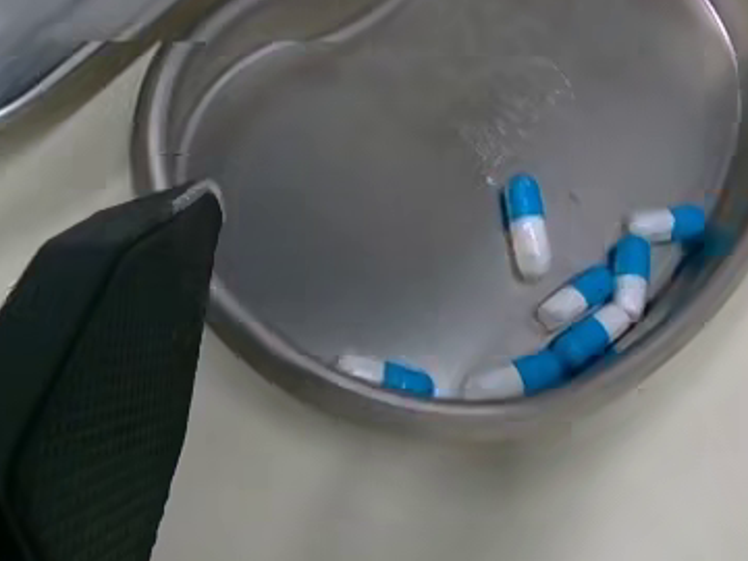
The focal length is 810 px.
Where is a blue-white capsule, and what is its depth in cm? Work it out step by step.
Pixel: (524, 206)
Edge pixels: (518, 175), (535, 279)
Span in the image = sqrt((535 - 518)**2 + (279 - 175)**2) = 105 px
Physical span ~ 2.5 cm
Distance from the camera = focal length * physical span / span in the image = 810 * 2.5 / 105 = 19.3 cm
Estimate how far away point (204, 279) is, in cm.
9.7
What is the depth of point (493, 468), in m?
0.161
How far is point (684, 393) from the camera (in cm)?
17.9
